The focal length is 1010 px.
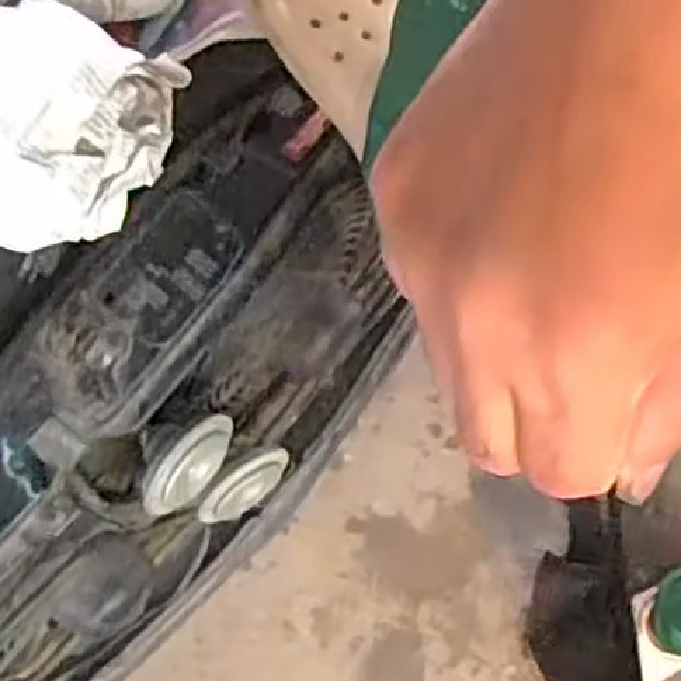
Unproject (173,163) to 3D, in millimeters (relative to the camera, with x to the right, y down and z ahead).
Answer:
(-119, -125, 721)

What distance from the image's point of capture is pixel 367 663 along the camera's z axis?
1.329 meters

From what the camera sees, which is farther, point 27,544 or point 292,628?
point 292,628

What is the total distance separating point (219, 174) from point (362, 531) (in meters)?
0.748

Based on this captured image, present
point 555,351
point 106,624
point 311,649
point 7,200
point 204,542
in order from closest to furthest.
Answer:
point 555,351 < point 7,200 < point 106,624 < point 204,542 < point 311,649

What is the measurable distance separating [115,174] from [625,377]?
0.489 metres

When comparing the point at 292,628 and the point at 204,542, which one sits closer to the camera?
the point at 204,542

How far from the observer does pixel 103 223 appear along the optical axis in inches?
25.84

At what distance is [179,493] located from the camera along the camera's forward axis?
0.775 meters

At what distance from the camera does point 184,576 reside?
0.936 meters

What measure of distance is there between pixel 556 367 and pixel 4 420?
555 millimetres

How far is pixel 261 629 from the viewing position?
4.402 ft

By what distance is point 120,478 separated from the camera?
31.69 inches

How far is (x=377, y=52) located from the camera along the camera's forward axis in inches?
27.71

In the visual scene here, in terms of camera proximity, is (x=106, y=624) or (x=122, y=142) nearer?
(x=122, y=142)

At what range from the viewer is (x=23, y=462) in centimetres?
69.0

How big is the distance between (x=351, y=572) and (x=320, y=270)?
0.630m

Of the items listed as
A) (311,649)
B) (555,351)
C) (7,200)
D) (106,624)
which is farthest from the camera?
(311,649)

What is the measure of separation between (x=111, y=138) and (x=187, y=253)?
0.359ft

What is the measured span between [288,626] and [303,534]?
125mm

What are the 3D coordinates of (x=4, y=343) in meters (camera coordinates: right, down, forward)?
(-0.235, 0.002, 0.704)

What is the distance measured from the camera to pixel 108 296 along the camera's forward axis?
705 millimetres

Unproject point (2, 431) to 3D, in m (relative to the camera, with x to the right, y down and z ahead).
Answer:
(-0.234, 0.063, 0.692)
